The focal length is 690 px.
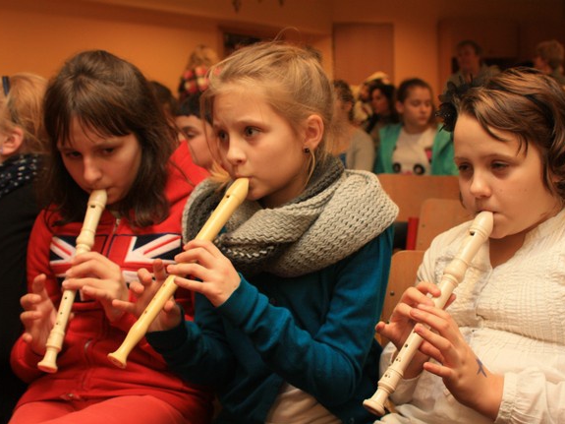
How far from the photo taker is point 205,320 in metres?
1.42

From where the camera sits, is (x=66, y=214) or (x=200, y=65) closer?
(x=66, y=214)

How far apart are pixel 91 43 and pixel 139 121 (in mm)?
4032

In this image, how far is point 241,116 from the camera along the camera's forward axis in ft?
4.18

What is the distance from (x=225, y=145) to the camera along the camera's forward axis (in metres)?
1.32

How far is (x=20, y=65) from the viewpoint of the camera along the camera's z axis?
475cm

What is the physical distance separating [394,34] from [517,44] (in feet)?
5.79

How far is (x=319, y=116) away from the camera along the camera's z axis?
1342mm

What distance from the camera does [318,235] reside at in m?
1.24

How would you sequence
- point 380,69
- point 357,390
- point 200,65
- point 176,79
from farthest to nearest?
1. point 380,69
2. point 176,79
3. point 200,65
4. point 357,390

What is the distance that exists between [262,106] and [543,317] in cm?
61

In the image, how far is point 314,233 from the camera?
4.07 feet

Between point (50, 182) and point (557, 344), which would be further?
point (50, 182)

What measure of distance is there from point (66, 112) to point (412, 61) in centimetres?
730

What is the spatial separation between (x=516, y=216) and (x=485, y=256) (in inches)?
5.0

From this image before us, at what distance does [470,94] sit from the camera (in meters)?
1.22

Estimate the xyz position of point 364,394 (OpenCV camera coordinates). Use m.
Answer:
(0.16, 0.35, 1.33)

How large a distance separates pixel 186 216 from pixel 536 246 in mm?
675

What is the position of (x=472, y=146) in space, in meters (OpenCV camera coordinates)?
(0.32, -0.11, 1.17)

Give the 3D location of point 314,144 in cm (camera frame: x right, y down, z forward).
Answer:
(6, -13, 135)

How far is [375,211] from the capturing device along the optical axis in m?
1.27

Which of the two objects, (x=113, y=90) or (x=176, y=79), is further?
(x=176, y=79)

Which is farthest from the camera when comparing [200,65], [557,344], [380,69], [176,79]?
[380,69]
